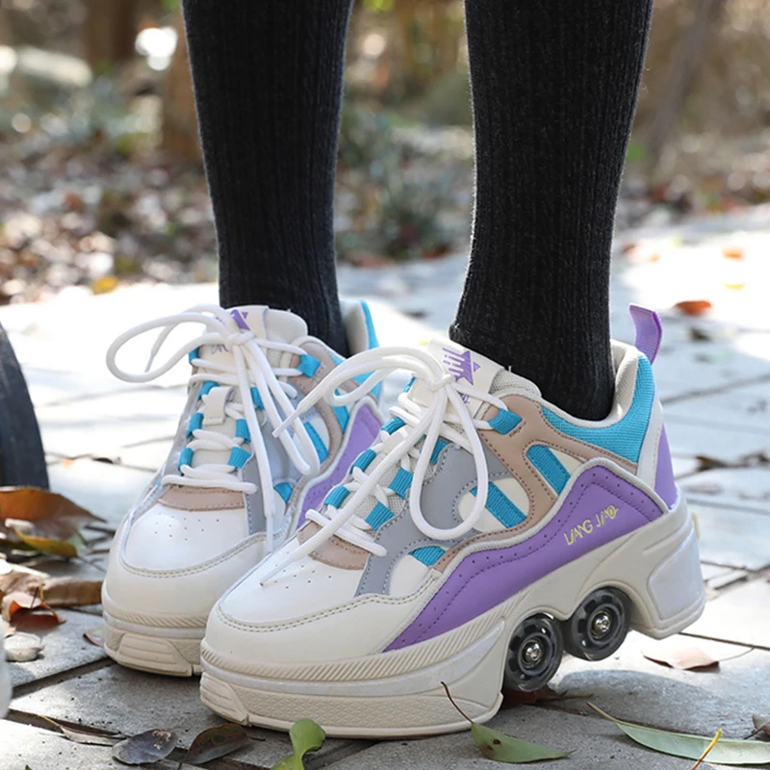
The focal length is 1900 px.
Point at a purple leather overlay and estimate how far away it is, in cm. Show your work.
Location: (534, 554)
Opposite edges: (388, 647), (638, 489)
Size in pixels = sqrt((638 - 388)**2 + (647 - 489)**2) = 296 px
Actual size ~ 13.7 cm
Distance = focal length * actual size / size in pixels = 1900 * 13.7 / 296 = 87.9 cm
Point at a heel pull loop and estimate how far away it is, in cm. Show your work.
Location: (647, 330)
Opposite edges: (640, 305), (654, 362)
Size in pixels = sqrt((654 - 640)**2 + (362 - 305)**2) = 59 px
Actual size ~ 3.0 cm
Distance = focal length * actual size / size in pixels = 1900 * 3.0 / 59 = 96.6 cm
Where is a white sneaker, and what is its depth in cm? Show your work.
Location: (463, 554)
Opposite edges: (205, 701), (663, 439)
Size in pixels = sqrt((663 - 205)**2 + (701 - 439)**2) = 528 px
Actual size ~ 24.3 cm
Distance = focal length * actual size / size in pixels = 1900 * 24.3 / 528 = 87.4 cm
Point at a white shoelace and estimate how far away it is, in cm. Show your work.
Location: (243, 383)
Opposite edges: (176, 316), (272, 543)
Size in pixels = sqrt((272 - 176)**2 + (543 - 316)**2) = 246 px
Actual size ~ 12.4 cm
Distance = focal length * actual size / size in pixels = 1900 * 12.4 / 246 = 95.8 cm
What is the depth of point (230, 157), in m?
1.01
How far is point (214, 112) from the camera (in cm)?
100.5
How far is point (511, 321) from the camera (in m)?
0.89
